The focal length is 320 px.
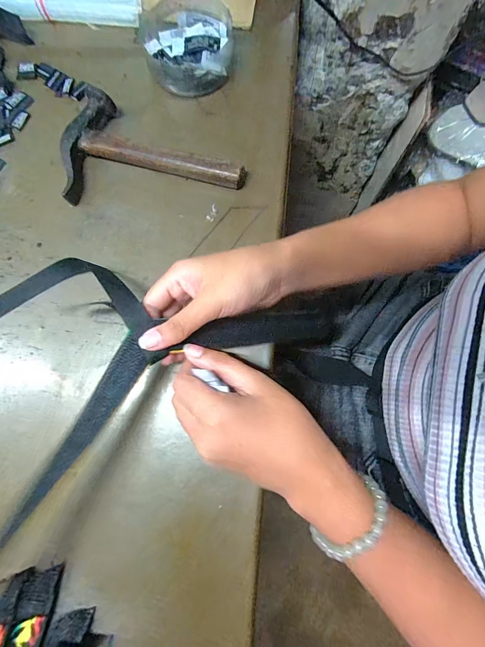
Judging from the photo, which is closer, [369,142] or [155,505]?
[155,505]

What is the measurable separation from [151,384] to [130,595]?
0.524 feet

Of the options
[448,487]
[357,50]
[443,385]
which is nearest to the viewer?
[448,487]

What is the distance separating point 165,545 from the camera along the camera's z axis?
0.27 meters

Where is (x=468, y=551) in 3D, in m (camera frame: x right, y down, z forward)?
(0.128, 0.128, 0.194)

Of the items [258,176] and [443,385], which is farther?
[258,176]

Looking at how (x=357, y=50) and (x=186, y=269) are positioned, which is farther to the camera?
(x=357, y=50)

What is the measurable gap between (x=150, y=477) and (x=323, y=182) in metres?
0.70

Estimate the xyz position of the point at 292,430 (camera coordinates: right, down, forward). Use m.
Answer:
(0.032, 0.068, 0.216)

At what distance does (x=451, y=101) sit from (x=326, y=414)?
24.37 inches

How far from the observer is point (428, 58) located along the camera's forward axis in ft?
1.40

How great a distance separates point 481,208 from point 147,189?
30.3 centimetres

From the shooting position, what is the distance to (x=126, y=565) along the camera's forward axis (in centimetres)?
26.9

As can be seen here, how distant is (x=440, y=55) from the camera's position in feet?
1.39

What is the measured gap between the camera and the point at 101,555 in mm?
269

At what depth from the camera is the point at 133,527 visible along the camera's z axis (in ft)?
0.89

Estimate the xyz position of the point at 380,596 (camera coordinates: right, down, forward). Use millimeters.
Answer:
(96, 190, 241)

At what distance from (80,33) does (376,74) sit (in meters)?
0.41

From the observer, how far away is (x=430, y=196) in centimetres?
27.7

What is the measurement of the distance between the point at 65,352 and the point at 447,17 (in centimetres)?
58.3

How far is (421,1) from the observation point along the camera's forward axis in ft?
1.20

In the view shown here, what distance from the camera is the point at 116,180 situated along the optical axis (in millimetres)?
329

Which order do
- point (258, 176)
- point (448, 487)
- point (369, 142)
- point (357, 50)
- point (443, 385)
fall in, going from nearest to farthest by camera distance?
point (448, 487)
point (443, 385)
point (258, 176)
point (357, 50)
point (369, 142)
